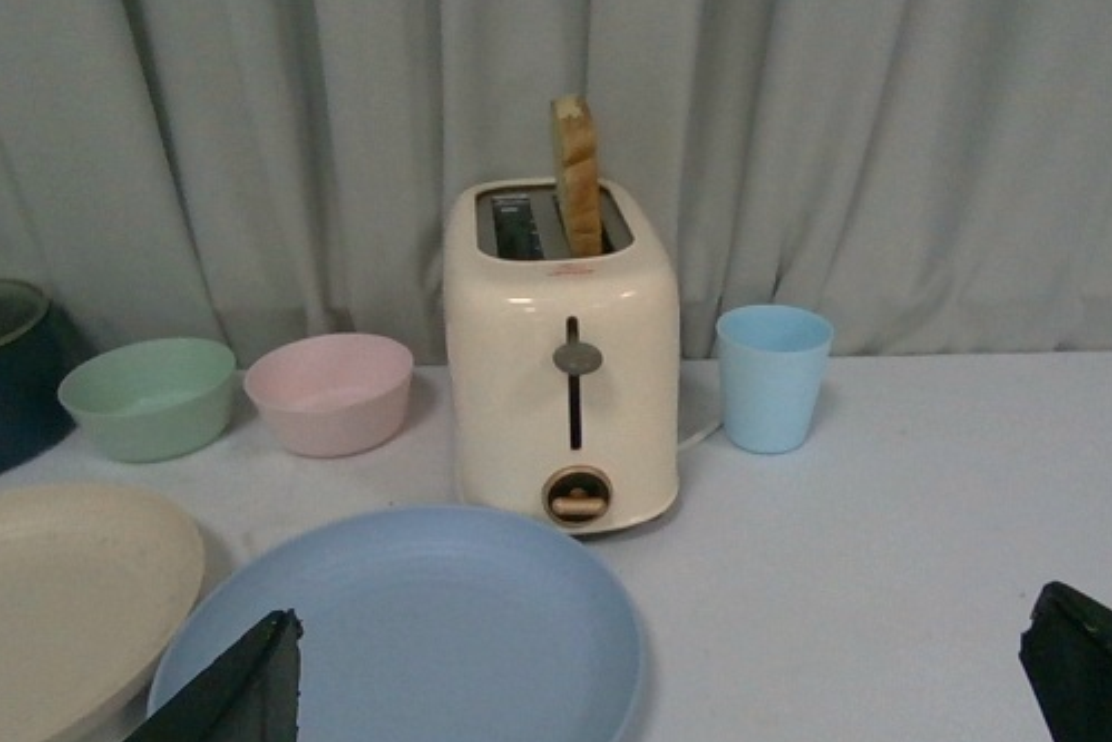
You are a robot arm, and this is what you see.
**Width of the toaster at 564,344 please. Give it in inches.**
~4.9 in.

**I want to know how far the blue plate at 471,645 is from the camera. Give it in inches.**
~17.7 in.

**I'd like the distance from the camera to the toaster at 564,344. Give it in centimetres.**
~45.5 cm.

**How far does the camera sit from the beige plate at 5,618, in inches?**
~18.5 in.

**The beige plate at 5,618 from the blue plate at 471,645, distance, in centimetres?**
~25.2 cm.

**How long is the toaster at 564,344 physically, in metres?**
~0.177 m.

